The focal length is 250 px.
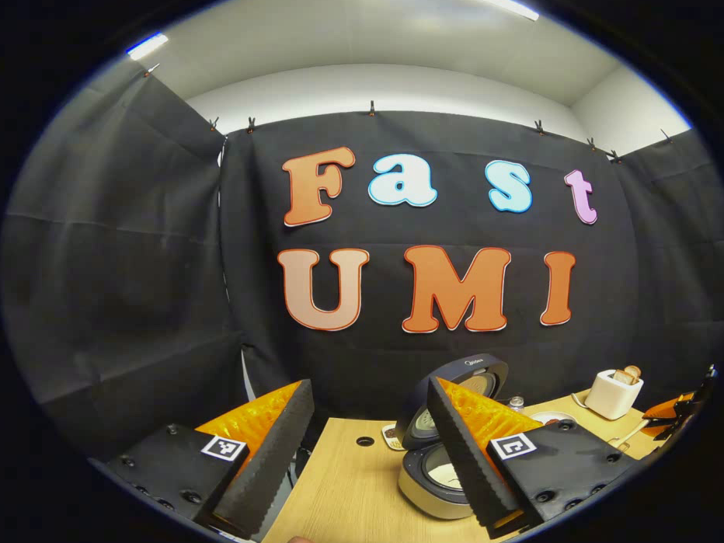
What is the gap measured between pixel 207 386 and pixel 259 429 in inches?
30.15

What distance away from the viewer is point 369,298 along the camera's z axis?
0.771 m

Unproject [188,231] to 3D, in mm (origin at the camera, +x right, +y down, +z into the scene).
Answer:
(-574, -155, 665)

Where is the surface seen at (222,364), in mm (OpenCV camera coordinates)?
(-488, 365, 710)

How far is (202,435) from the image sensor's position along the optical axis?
65mm

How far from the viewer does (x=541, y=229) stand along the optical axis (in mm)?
705

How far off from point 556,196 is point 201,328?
138.7 centimetres

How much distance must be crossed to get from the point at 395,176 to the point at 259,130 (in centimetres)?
65.8

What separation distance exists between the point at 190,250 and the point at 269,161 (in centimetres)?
47.5

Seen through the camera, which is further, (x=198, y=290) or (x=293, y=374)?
(x=293, y=374)

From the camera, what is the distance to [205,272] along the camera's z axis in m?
0.741

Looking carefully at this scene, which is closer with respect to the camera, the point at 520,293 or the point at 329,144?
the point at 520,293

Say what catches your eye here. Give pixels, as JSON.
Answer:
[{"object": "cooker", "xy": [439, 461]}]

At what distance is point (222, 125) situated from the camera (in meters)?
0.854

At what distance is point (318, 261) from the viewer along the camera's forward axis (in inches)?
31.54

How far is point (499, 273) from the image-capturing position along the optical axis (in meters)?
0.713

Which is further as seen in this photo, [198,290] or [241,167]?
[241,167]

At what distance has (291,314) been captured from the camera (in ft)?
2.730
